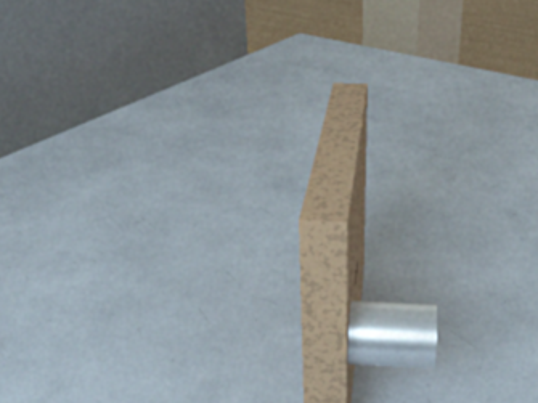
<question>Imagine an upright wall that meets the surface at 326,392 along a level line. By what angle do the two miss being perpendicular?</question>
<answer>approx. 90 deg</answer>
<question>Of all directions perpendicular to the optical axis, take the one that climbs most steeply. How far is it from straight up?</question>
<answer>approx. 28 deg</answer>
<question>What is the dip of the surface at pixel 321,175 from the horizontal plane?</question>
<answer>approx. 0 deg</answer>
